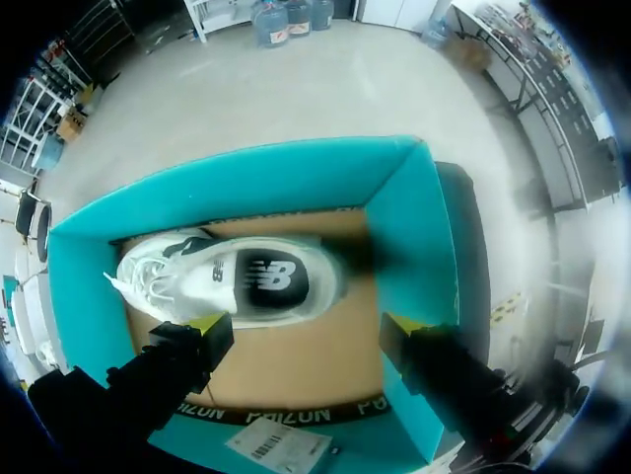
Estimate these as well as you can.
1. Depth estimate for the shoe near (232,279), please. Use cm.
The depth is 15.9 centimetres.
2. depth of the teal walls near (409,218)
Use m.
The depth is 0.143 metres.
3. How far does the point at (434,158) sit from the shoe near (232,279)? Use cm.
My estimate is 33.0 centimetres.
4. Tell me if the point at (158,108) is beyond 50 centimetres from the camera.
No
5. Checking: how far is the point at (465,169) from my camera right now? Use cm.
Somewhere near 27.5 centimetres.
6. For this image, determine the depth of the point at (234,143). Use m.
About 0.268 metres.
